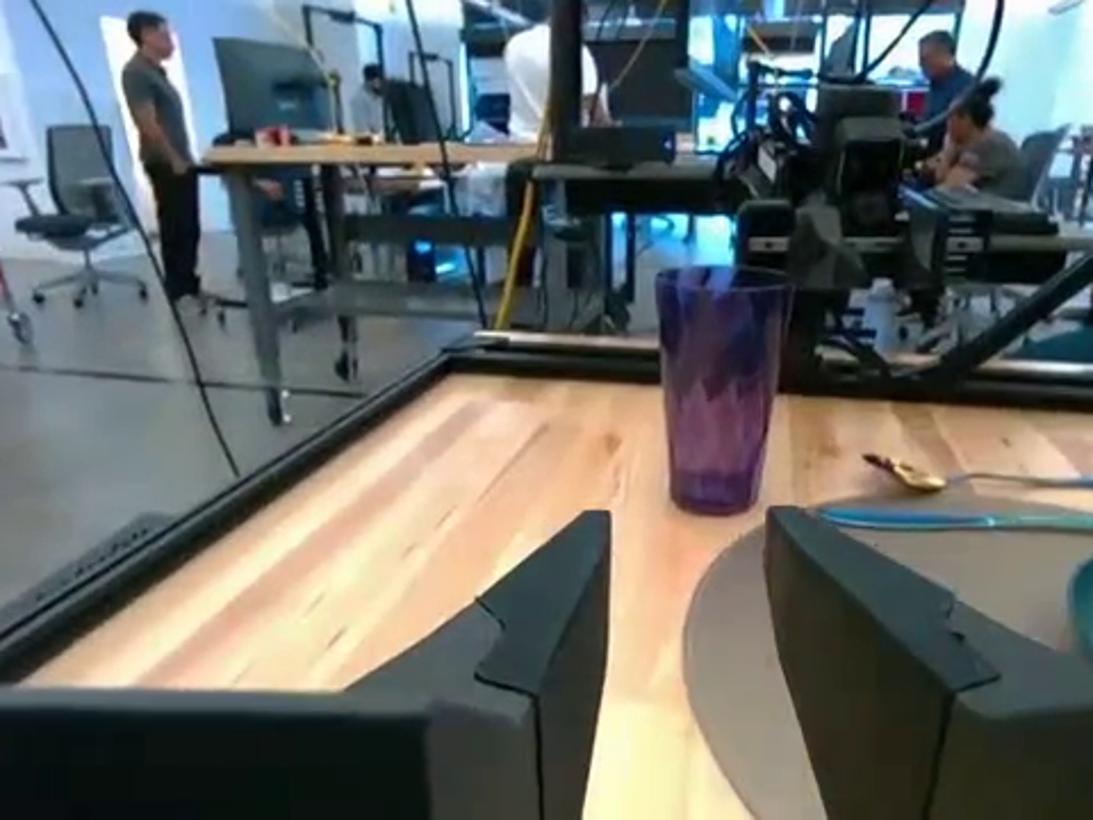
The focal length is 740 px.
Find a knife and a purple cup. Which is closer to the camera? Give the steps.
Knife: at (925, 522), depth ≈ 49.9 cm
Purple cup: at (722, 304), depth ≈ 45.1 cm
Compare the depths: 45.1 < 49.9
Closer: purple cup
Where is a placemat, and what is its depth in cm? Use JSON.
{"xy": [1007, 570], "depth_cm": 44.5}
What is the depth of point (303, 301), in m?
3.412
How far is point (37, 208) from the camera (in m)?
4.544
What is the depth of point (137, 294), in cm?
515.2
